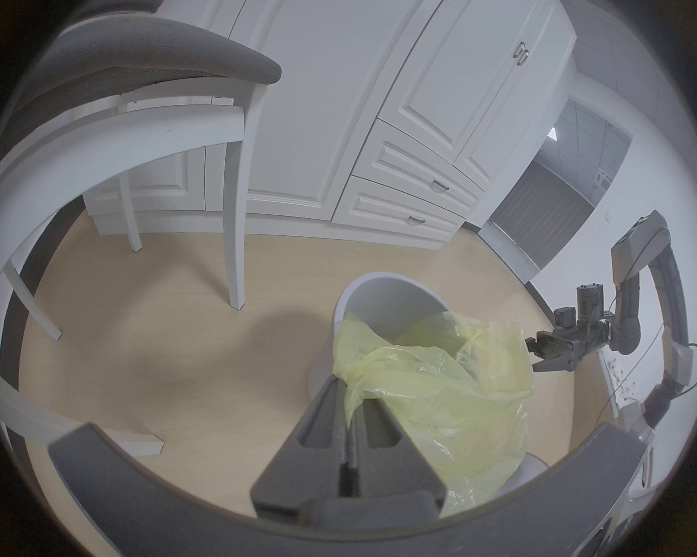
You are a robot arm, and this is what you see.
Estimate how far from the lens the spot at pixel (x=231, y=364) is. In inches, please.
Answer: I'd estimate 12.1 in.
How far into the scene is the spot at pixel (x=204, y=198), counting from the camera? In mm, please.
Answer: Roughly 411 mm.
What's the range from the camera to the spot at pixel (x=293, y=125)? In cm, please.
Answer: About 36.5 cm.
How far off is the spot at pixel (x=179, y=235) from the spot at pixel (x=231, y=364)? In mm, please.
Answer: Roughly 435 mm in a straight line.
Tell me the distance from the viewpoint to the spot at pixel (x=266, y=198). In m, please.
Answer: 0.495 m.
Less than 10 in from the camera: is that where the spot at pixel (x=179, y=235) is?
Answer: nope
